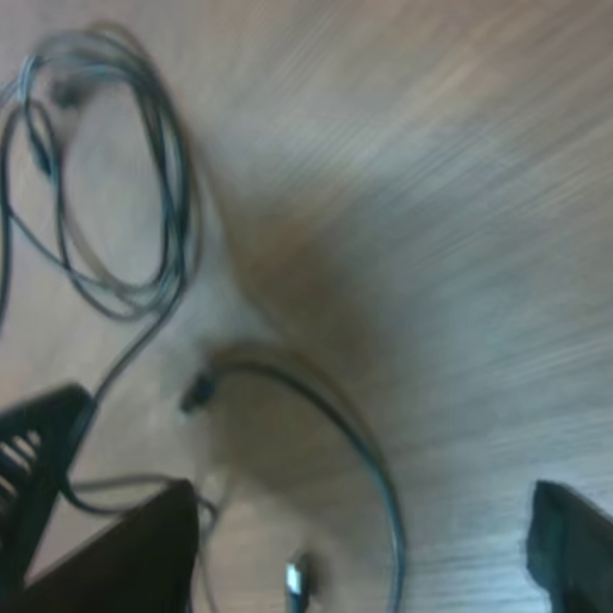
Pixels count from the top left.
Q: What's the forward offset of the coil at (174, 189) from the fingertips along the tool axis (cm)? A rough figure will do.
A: Projected onto the approach axis, the distance from the fingertips to the coil at (174, 189) comes to 16 centimeters.
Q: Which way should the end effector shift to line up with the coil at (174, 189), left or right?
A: Horizontally, the coil at (174, 189) is offset from the gripper to the left.
